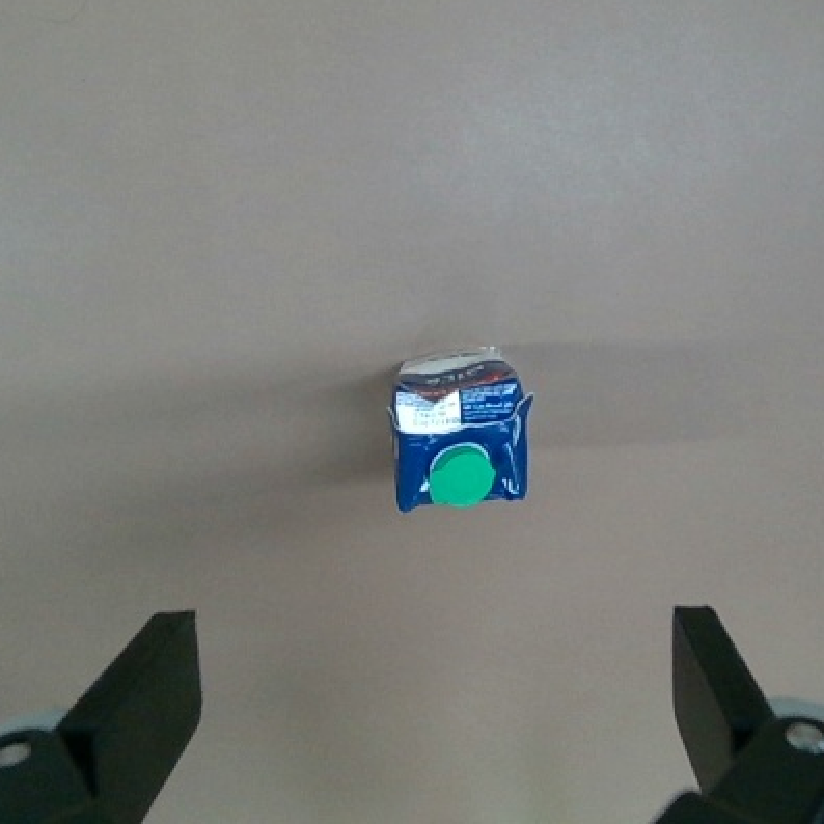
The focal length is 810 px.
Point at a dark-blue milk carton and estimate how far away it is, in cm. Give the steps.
Pixel: (457, 403)
Opposite edges: (392, 433), (526, 423)
Size in pixels = √((526 − 392)² + (433 − 423)²) = 134 px
Real size ≈ 7.0 cm
Depth = focal length × real size ÷ size in pixels = 810 × 7.0 ÷ 134 = 42.3 cm
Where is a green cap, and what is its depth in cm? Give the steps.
Pixel: (463, 472)
Opposite edges: (430, 476), (495, 476)
Size in pixels = 495 − 430 = 65 px
Real size ≈ 3.3 cm
Depth = focal length × real size ÷ size in pixels = 810 × 3.3 ÷ 65 = 41.1 cm
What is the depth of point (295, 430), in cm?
61.6
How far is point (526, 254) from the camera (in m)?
0.604
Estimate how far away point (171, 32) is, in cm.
57.6
